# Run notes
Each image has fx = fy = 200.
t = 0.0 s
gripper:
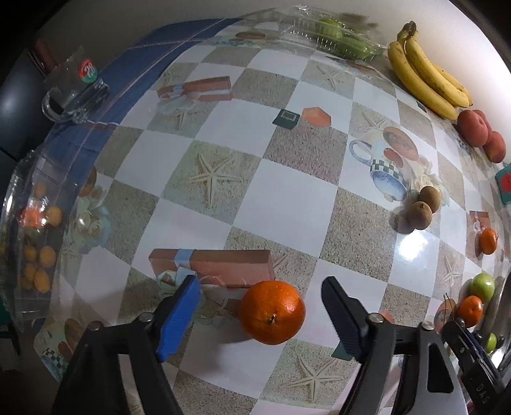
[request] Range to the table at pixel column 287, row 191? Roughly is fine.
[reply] That's 15 cm.
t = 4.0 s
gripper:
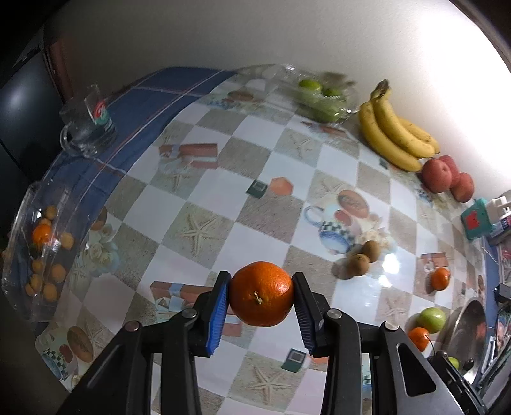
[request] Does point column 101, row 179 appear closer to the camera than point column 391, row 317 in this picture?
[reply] No.
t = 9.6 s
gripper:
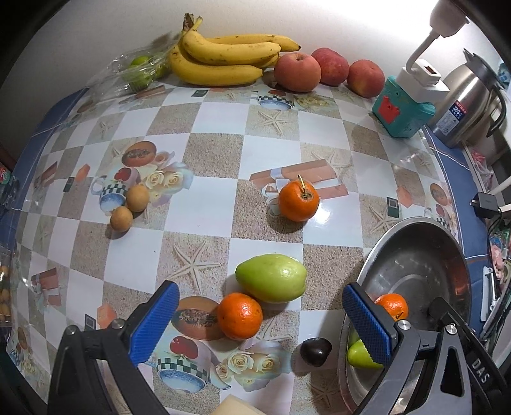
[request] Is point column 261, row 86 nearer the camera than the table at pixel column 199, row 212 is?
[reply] No.
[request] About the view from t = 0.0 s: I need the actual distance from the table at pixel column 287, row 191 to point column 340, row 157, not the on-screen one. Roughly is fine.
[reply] About 6 cm apart.
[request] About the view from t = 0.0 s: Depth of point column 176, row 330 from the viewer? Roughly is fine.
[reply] It's about 7 cm away.
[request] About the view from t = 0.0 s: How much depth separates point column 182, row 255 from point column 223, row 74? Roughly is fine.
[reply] Point column 223, row 74 is farther by 5 cm.
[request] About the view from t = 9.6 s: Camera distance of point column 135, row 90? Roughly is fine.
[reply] Somewhere near 25 cm.
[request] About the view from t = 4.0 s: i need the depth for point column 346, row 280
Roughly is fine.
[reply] Somewhere near 21 cm.
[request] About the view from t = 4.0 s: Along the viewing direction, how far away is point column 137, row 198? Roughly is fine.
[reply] Its depth is about 22 cm.
